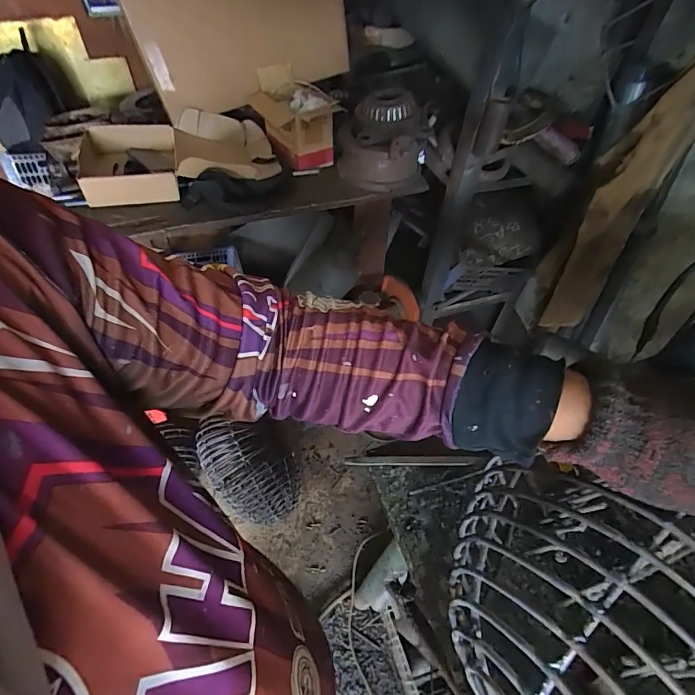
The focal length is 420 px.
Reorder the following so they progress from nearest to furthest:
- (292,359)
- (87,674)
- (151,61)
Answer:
(87,674) < (292,359) < (151,61)

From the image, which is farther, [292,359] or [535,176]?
[535,176]

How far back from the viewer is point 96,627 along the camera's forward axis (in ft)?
0.517

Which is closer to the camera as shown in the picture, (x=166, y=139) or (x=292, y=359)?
(x=292, y=359)

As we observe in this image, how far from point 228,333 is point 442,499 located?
1.014 feet

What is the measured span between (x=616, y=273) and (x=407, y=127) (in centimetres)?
62.6

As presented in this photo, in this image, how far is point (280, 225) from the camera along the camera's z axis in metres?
1.454

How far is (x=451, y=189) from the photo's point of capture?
42.93 inches

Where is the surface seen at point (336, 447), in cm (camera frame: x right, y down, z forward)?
(-4.1, 34.7, 144.5)

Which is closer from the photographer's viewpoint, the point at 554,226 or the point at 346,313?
the point at 346,313

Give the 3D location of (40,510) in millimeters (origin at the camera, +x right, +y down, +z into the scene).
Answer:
(-113, 60, 150)

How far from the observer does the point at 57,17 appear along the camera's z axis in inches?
51.65

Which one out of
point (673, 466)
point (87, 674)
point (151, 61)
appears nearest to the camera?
point (87, 674)

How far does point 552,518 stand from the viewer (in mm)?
437

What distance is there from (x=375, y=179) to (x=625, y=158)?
1.747 ft

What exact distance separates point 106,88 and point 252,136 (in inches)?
29.83

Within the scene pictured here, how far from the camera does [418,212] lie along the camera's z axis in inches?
59.64

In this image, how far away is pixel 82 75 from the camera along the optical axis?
1.468 m

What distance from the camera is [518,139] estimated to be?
1053 millimetres

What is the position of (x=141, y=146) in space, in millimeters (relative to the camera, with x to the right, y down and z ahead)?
(-555, -543, 1102)

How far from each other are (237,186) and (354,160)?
29.1 cm

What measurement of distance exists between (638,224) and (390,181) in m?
0.562

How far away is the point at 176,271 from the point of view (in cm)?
25.7
